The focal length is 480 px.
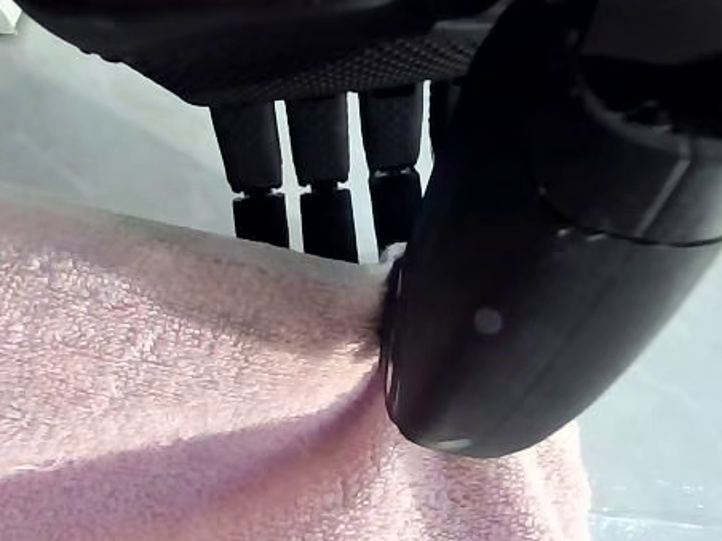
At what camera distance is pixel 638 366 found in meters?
0.244

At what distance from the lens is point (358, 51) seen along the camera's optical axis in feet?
0.209

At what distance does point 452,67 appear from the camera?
0.073 m

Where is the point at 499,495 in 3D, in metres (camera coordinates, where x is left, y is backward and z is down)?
(-0.030, -0.107, 0.048)

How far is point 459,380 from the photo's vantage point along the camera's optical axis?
73mm

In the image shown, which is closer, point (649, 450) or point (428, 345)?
point (428, 345)

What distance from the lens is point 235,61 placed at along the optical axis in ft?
0.213

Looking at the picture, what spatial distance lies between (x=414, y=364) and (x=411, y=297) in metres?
0.013

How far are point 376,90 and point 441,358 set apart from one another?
6.4 cm

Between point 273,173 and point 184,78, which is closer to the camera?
point 184,78

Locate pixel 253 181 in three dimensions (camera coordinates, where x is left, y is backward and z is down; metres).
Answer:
(0.028, -0.122, -0.023)

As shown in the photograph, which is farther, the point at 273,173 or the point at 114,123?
the point at 114,123

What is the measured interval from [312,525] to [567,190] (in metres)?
0.083

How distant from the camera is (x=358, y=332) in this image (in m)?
0.097

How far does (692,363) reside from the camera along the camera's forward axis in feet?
0.816

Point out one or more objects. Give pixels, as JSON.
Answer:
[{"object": "towel", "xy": [130, 450]}]

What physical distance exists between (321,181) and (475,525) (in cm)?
9.2

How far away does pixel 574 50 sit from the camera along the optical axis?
0.141 ft
